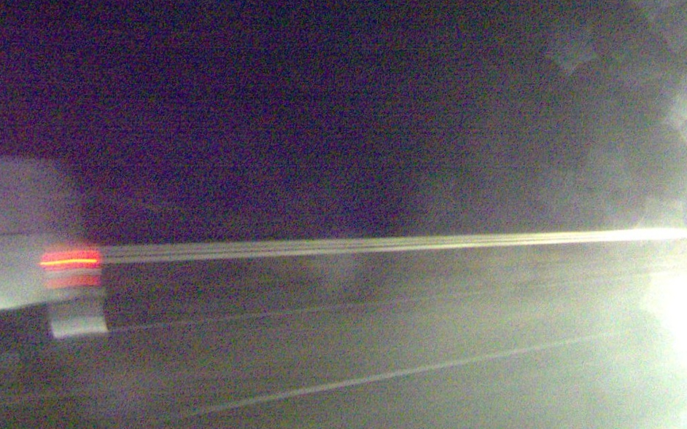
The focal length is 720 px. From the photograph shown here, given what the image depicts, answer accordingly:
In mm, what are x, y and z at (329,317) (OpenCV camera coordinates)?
(-160, 1304, 9646)

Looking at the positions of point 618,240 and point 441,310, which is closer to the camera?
point 441,310

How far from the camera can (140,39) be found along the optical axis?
25914mm

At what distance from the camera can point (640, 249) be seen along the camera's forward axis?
21717mm

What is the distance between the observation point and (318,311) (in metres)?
10.3

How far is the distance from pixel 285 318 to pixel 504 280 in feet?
18.5

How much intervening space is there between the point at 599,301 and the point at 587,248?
11.7m

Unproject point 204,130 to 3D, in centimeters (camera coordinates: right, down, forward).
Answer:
(-462, -277, 2525)

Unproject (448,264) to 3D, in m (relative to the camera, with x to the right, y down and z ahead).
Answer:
(2.52, 1.13, 17.08)

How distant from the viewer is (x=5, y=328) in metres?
5.68

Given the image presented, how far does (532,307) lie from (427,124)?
18388mm

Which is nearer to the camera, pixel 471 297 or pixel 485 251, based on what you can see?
pixel 471 297

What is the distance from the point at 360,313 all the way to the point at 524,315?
88.5 inches

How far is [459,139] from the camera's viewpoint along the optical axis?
25.5 meters

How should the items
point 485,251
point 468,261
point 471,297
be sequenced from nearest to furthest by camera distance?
point 471,297 → point 468,261 → point 485,251

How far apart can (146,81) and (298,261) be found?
10.9 metres

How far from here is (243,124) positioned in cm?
2434

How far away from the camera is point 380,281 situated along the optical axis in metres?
14.1

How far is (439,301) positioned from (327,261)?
5.13m

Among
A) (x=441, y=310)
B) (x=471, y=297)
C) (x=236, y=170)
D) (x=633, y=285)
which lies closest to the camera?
(x=441, y=310)

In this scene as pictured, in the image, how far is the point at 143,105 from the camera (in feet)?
86.7

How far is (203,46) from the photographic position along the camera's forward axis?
34.4 m

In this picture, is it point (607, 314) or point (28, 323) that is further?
point (607, 314)
